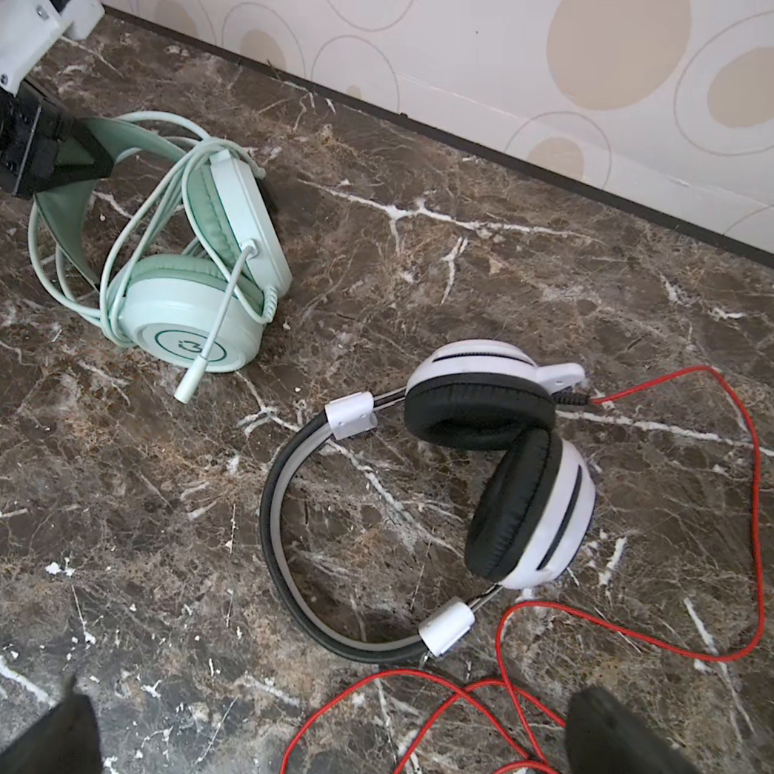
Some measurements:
**Between saying the mint headband at (61, 224) is on the photo's right and saying it is on the photo's left, which is the mistake, the first or the second?**
the first

**In standard image coordinates, is the x value of the mint headband at (61, 224) less than half the image width?**
yes

**Between the claim that the white-and-black headphones at (533, 516) is further left than the mint-green headphones at (194, 301) and the claim that the mint-green headphones at (194, 301) is further left than the white-and-black headphones at (533, 516), which is mistaken, the second claim or the first claim?**
the first claim

**Would the white-and-black headphones at (533, 516) have a bigger row number than the mint headband at (61, 224) in an image array where row 0 is the top?**
yes

**Would the claim 'the mint-green headphones at (194, 301) sits to the left of the white-and-black headphones at (533, 516) from the camera's view' be accurate?**
yes

